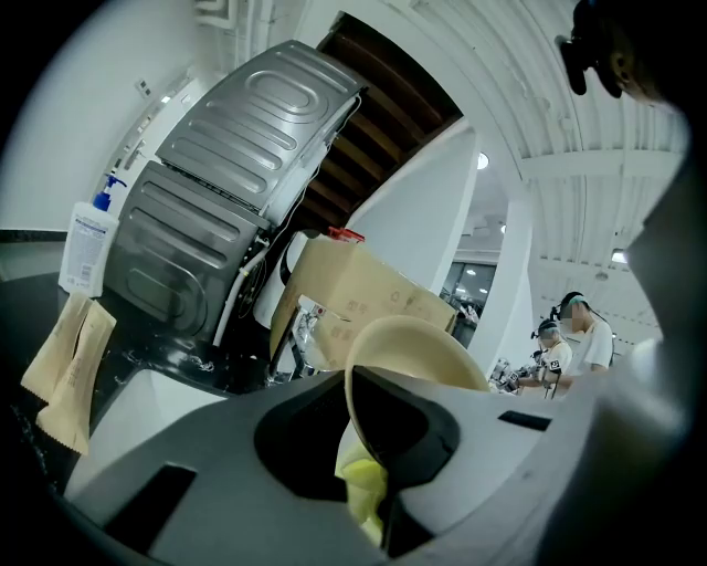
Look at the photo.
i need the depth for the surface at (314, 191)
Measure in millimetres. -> Roughly 1715 millimetres.
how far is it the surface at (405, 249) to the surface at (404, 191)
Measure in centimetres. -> Roughly 70.2 centimetres.
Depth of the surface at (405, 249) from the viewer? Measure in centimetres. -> Roughly 107.2 centimetres.
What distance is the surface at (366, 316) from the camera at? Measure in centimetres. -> Roughly 41.4 centimetres.
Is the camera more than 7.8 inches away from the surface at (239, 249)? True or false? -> True.
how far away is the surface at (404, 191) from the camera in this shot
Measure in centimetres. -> Roughly 138.6 centimetres.
